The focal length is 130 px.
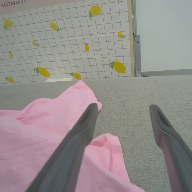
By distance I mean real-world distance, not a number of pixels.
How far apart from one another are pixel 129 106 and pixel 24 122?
20.7 cm

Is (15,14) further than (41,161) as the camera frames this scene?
Yes

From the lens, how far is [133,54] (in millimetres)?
817

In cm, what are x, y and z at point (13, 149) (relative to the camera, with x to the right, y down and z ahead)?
(-12.1, 8.0, 21.7)

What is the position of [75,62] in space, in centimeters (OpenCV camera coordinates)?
(-13.6, -23.1, 95.3)

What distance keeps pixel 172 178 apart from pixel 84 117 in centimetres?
6.2

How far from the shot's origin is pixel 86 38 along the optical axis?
0.84m

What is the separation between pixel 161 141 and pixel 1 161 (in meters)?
0.23

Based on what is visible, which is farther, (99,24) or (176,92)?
(99,24)

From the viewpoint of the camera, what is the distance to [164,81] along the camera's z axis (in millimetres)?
359

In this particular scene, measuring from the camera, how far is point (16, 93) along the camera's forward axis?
460mm

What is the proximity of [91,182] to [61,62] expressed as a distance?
91.9 cm

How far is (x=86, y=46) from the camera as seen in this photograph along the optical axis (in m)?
0.87

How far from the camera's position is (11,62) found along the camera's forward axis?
3.545 feet

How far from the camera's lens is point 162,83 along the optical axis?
0.35 m

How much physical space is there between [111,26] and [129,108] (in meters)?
0.65

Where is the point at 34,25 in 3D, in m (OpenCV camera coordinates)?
(-0.378, -0.436, 0.879)

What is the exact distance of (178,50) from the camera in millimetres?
851

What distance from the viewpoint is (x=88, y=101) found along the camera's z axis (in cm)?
31.0

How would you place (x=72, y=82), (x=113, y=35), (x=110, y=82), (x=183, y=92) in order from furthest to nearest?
(x=113, y=35) → (x=72, y=82) → (x=110, y=82) → (x=183, y=92)

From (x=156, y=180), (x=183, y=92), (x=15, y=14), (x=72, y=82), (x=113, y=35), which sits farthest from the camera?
(x=15, y=14)

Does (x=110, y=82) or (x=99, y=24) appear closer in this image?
(x=110, y=82)

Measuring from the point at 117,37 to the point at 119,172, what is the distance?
2.533 ft
